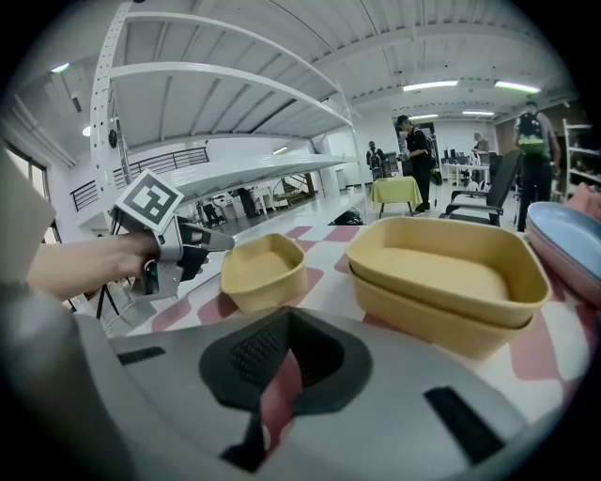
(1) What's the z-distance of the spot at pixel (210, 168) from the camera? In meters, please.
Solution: 0.363 meters.
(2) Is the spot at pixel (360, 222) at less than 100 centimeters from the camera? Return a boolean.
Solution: False
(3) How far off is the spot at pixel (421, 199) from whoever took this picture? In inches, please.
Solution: 62.1 inches.
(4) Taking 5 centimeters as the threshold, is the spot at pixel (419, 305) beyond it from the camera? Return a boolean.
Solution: True
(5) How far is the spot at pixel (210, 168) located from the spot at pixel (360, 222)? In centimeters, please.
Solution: 164.0 centimeters.
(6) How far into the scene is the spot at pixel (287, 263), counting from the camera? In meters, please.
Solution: 0.251 meters.
